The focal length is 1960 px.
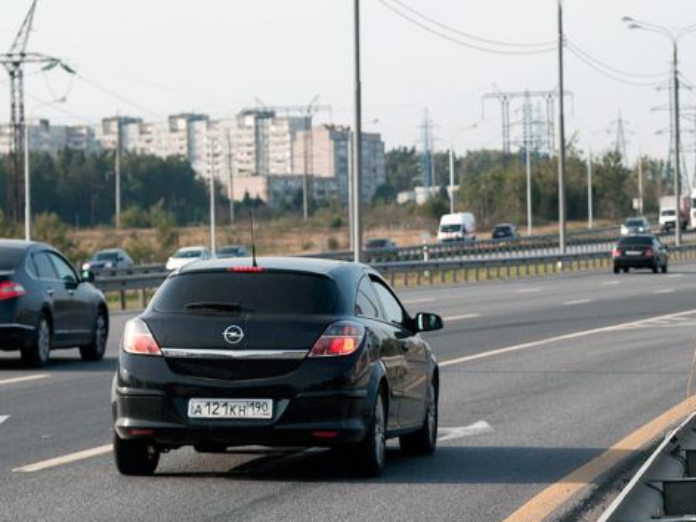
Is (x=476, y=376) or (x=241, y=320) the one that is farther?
(x=476, y=376)

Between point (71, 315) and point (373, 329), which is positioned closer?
point (373, 329)

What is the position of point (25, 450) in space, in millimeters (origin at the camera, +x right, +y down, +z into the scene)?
(-2303, 1354, 14090)

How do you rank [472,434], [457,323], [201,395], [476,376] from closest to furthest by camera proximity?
[201,395], [472,434], [476,376], [457,323]

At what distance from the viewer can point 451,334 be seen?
30551 millimetres

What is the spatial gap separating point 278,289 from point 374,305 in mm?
1033

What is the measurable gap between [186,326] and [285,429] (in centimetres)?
93

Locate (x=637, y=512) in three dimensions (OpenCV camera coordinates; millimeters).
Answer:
(934, 811, 6267)

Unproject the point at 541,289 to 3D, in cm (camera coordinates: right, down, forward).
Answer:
(520, 75, 5237)

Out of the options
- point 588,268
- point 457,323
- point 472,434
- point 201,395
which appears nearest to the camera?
point 201,395

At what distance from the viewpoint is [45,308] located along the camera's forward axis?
76.4ft

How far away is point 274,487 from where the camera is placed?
39.5ft

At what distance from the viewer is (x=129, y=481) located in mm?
12247

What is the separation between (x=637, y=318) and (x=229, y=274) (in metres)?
24.8

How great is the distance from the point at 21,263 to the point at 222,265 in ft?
34.9

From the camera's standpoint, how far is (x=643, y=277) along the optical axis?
6313 centimetres

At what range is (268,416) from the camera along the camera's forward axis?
12004 millimetres

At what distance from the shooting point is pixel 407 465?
44.0 ft

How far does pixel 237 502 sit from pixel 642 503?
5122 millimetres

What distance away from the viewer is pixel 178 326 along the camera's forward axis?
12.3m

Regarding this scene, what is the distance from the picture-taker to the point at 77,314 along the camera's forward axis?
24342 millimetres

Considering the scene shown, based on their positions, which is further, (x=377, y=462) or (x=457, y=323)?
(x=457, y=323)

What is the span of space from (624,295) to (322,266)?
3593 centimetres
